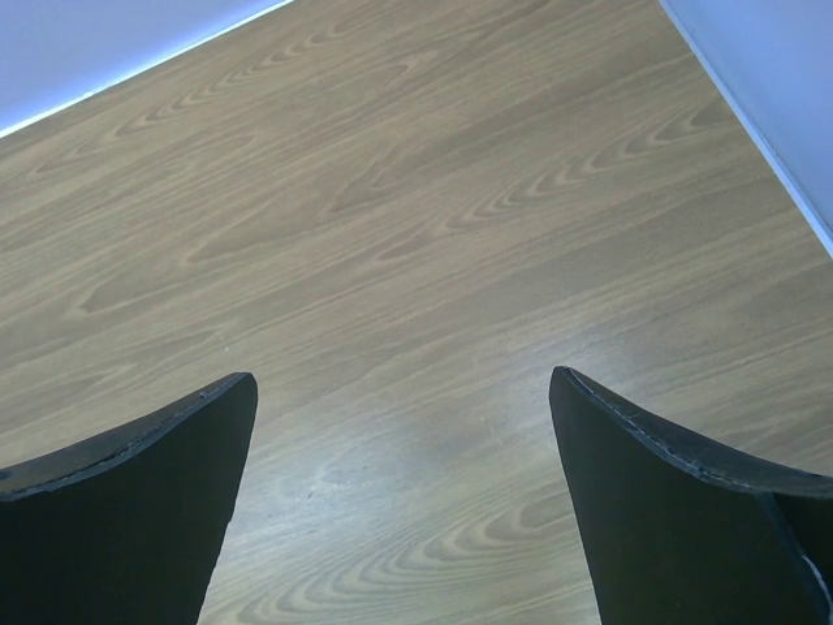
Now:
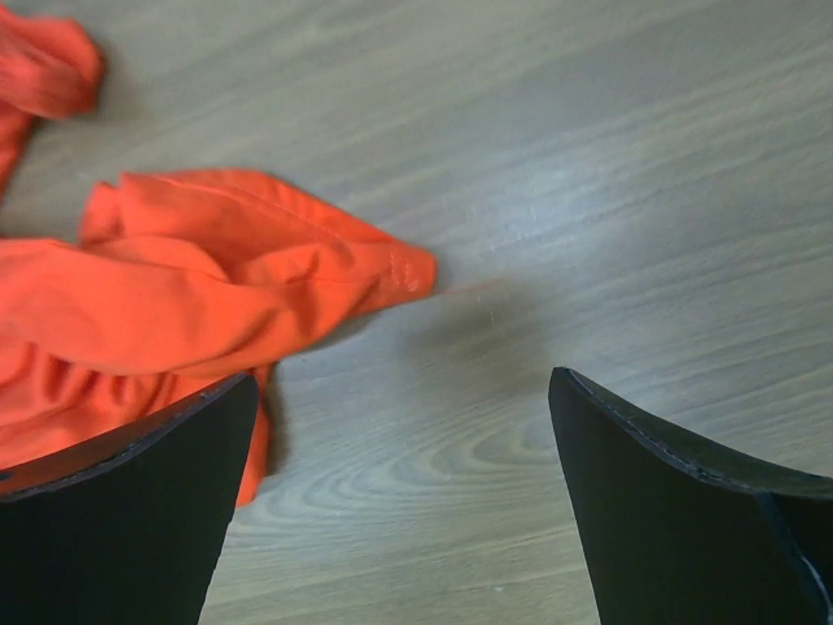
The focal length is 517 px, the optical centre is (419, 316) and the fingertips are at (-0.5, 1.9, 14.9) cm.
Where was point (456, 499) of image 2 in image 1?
[473, 571]
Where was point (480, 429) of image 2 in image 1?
[490, 512]
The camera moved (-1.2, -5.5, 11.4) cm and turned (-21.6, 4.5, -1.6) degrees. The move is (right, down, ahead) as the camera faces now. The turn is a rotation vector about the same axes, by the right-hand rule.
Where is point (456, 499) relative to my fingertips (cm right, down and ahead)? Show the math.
Same point in image 1: (473, 571)
Lens distortion: small
Without the rotation = (473, 571) rotated by (21.6, -4.5, 1.6) degrees = (425, 358)
Parallax in y = 358 - 499 = -141 px
Pixels from centre = 358 - 316 = 42 px
Depth = (focal length · move down - pixels from centre · move ahead) / parallax = (517 · (-5.5) - 42 · 11.4) / (-141) = (-2843.5 - 478.8) / (-141) = -3322.3 / (-141) = 23.6 cm
Right of the camera = (x - centre x) · depth / focal length = (456 - 419) · 23.6 / 517 = 1.7 cm
Down from the camera = (y - centre y) · depth / focal length = (499 - 316) · 23.6 / 517 = 8.4 cm
Offset = (right, down, depth) - fingertips = (1.7, 8.4, 23.6) - (-0.5, 1.9, 14.9) = (2.2, 6.5, 8.7) cm
Between the fingers? no
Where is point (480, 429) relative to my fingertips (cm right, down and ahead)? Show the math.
Same point in image 1: (490, 512)
Lens distortion: small
Without the rotation = (490, 512) rotated by (21.6, -4.5, 1.6) degrees = (443, 309)
Parallax in y = 309 - 429 = -120 px
Pixels from centre = 309 - 316 = -7 px
Depth = (focal length · move down - pixels from centre · move ahead) / parallax = (517 · (-5.5) - (-7) · 11.4) / (-120) = (-2843.5 - (-79.8)) / (-120) = -2763.7 / (-120) = 23.0 cm
Right of the camera = (x - centre x) · depth / focal length = (480 - 419) · 23.0 / 517 = 2.7 cm
Down from the camera = (y - centre y) · depth / focal length = (429 - 316) · 23.0 / 517 = 5.0 cm
Offset = (right, down, depth) - fingertips = (2.7, 5.0, 23.0) - (-0.5, 1.9, 14.9) = (3.2, 3.1, 8.1) cm
Between the fingers? no
